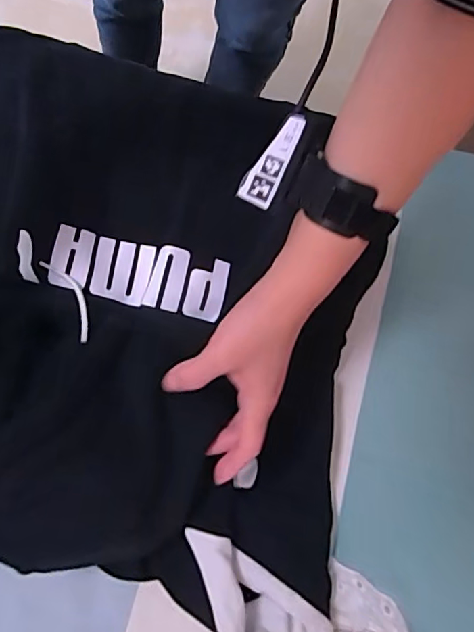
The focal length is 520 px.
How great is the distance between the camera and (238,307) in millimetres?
377

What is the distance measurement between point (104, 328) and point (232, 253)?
0.167 meters

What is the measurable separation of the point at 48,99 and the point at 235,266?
11.20 inches

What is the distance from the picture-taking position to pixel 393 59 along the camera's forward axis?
0.302 metres

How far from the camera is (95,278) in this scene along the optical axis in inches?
19.67

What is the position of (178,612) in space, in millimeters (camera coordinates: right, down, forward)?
(-54, 234, 481)

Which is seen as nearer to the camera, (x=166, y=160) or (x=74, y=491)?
(x=74, y=491)

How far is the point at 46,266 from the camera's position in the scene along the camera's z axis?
0.486 meters

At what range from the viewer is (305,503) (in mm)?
488

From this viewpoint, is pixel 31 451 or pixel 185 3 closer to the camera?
pixel 31 451

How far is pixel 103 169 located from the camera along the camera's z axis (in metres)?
0.528

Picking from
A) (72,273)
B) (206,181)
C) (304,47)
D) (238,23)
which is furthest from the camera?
(304,47)

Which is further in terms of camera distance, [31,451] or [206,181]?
[206,181]

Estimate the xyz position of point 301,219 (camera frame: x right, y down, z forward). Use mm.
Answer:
(43, -69, 360)

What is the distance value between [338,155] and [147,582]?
370mm

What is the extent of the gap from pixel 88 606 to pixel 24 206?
14.19 inches

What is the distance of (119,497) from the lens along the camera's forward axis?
1.294 ft

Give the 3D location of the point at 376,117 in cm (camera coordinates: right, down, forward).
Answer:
(8.3, -12.2, 31.4)

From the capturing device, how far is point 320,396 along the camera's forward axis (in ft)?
1.659

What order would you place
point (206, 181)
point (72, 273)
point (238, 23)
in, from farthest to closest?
point (238, 23) → point (206, 181) → point (72, 273)

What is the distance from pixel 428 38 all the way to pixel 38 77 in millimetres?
435

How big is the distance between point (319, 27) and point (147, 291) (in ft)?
2.926

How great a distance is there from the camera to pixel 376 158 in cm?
31.8
